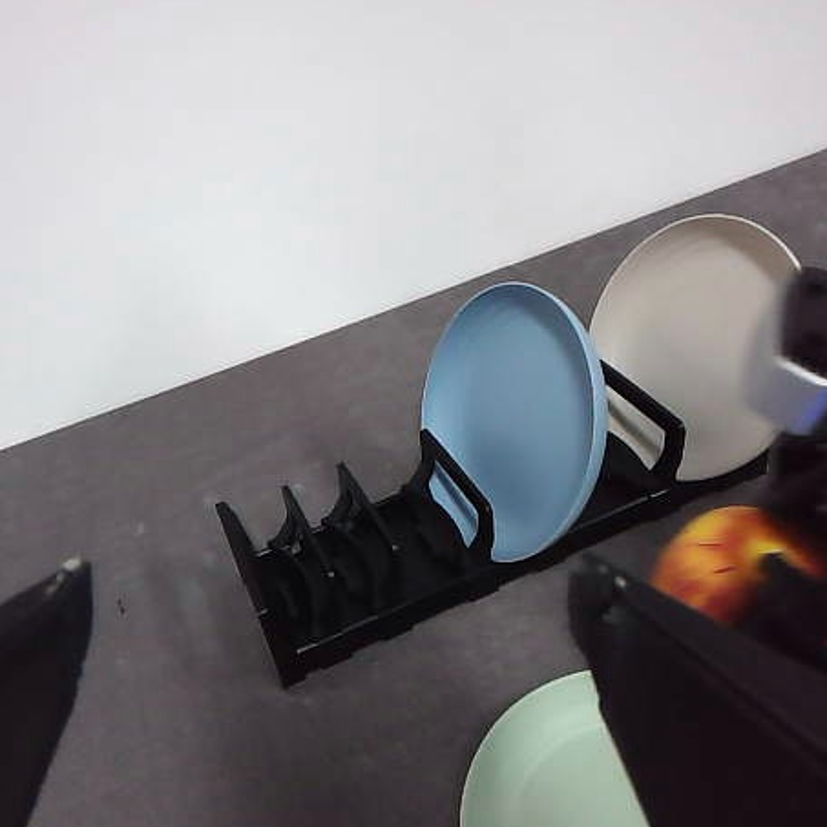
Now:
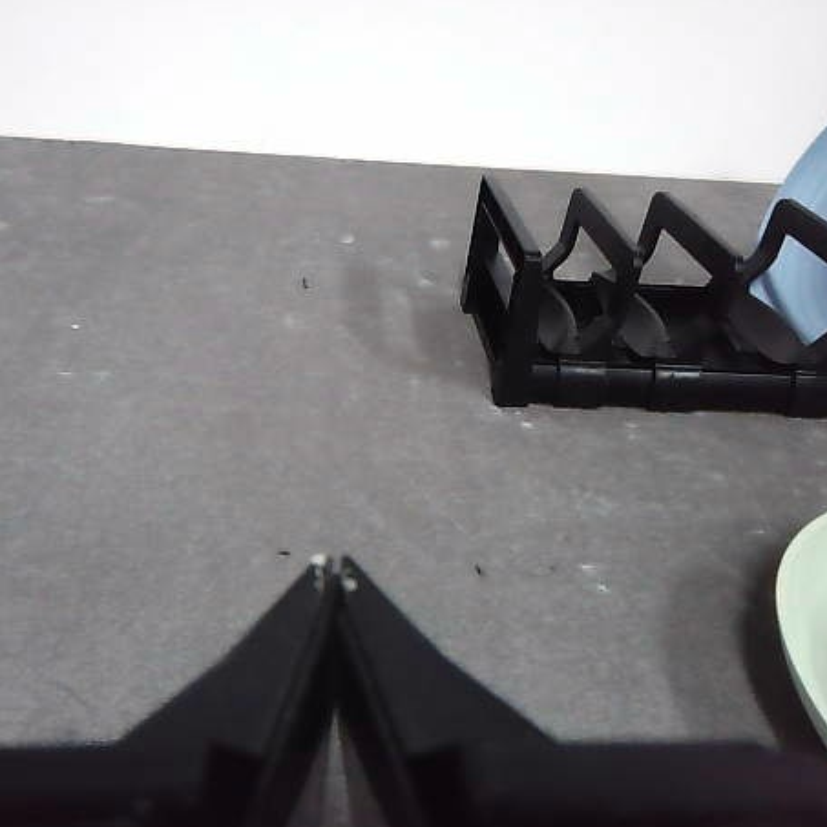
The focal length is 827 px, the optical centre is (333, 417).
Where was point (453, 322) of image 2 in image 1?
[238, 602]
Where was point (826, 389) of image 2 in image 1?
[488, 574]
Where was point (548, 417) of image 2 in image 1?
[321, 684]
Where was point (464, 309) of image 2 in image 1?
[243, 582]
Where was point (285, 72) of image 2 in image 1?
[32, 373]
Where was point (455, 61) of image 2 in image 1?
[164, 311]
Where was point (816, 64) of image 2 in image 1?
[436, 202]
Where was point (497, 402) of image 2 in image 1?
[285, 685]
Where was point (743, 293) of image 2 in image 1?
[423, 497]
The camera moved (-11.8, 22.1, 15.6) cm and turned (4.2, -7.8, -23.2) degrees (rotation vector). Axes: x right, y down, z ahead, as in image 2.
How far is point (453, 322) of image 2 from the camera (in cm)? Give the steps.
Match in image 1: (238, 602)
Lens distortion: small
Without the rotation = (238, 602) rotated by (-4.2, 7.8, 23.2) degrees = (270, 632)
Disparity in y = 632 - 322 = 310 px
Pixels from centre = 632 - 417 = 215 px
Depth = (focal length * move down - pixels from centre * move ahead) / disparity = (827 * 22.1 - 215 * 15.6) / 310 = (18276.7 - 3354) / 310 = 14922.7 / 310 = 48.1 cm
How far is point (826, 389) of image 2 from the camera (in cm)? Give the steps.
Match in image 1: (488, 574)
Lens distortion: small
Without the rotation = (488, 574) rotated by (-4.2, 7.8, 23.2) degrees = (517, 716)
Disparity in y = 716 - 389 = 327 px
Pixels from centre = 716 - 417 = 299 px
Depth = (focal length * move down - pixels from centre * move ahead) / disparity = (827 * 22.1 - 299 * 15.6) / 327 = (18276.7 - 4664.4) / 327 = 13612.3 / 327 = 41.6 cm
